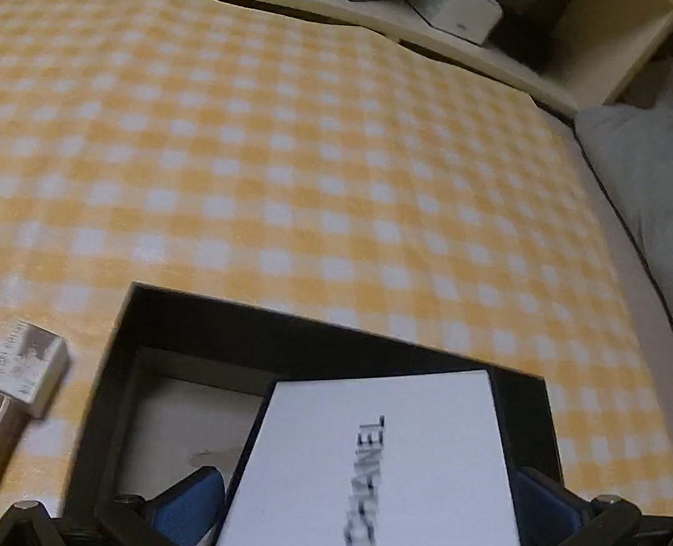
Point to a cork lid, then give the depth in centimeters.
not in the image
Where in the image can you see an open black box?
308,340
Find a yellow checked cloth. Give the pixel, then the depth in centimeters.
246,161, 32.5 centimeters
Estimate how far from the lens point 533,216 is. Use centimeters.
41.1
